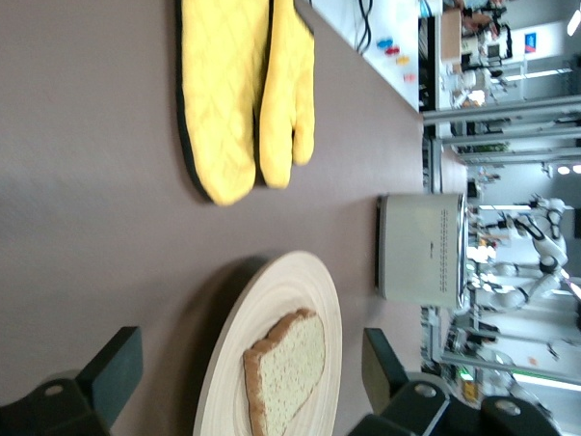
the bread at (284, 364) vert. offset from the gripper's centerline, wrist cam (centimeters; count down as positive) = +12.1
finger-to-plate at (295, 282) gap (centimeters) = 26.4
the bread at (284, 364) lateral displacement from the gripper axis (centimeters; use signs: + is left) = -1.9
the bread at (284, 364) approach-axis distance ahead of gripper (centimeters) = 21.8
